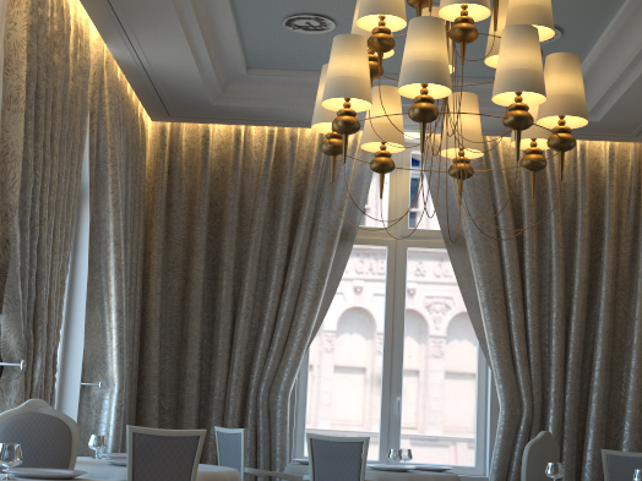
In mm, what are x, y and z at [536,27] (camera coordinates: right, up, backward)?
(1035, 1029, -5258)

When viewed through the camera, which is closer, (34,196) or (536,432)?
(34,196)

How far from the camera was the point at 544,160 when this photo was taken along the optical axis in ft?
19.7

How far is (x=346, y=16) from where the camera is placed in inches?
334

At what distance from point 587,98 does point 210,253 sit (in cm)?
390

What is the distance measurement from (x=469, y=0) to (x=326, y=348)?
12.4 m

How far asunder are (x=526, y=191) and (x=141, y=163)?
3.76 meters

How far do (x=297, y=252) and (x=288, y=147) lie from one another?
1.09 metres

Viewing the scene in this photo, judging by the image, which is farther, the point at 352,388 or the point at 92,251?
the point at 352,388

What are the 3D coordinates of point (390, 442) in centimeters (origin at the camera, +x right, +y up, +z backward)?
(67, -198, -1073)

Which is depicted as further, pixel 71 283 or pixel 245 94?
pixel 245 94

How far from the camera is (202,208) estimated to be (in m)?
10.7

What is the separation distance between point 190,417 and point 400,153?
342 centimetres

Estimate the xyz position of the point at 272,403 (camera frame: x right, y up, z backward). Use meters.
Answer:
(-0.46, -1.53, -10.24)

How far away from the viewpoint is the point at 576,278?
10.5 meters

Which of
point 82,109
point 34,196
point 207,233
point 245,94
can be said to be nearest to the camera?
point 34,196

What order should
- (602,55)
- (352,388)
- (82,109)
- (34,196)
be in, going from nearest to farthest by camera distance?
(34,196) < (82,109) < (602,55) < (352,388)

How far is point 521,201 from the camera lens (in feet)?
35.7

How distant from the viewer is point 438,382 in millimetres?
17198

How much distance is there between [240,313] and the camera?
1042cm

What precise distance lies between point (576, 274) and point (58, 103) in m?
5.43

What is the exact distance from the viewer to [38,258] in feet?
23.2

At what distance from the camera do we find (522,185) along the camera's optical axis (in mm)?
10705
